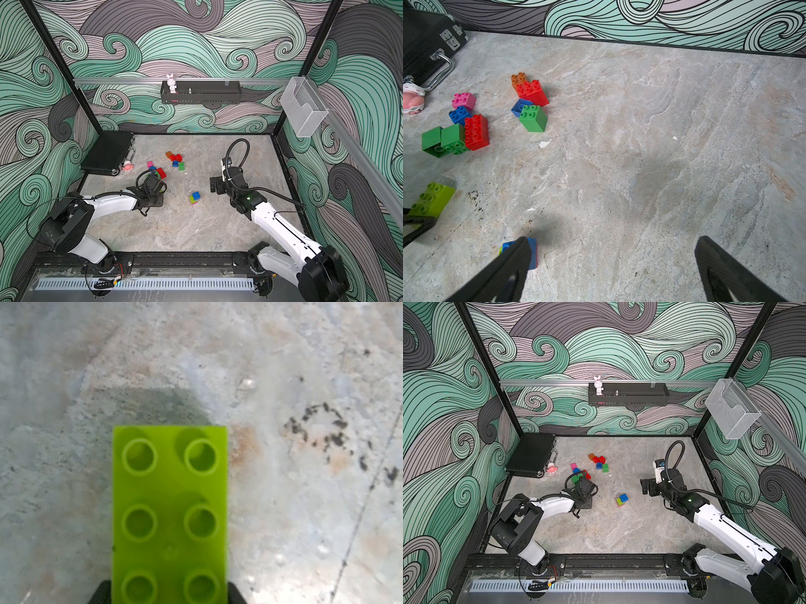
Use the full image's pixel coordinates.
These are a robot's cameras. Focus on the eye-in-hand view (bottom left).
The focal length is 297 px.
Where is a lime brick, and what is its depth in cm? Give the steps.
Pixel: (169, 518)
Edge pixels: (113, 551), (227, 551)
Size in the image = 227 − 113 = 114 px
Real size ≈ 3.0 cm
Distance = focal length × real size / size in the image = 297 × 3.0 / 114 = 7.8 cm
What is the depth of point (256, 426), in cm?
10.1
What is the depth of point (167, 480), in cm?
7.8
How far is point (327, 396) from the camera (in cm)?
10.2
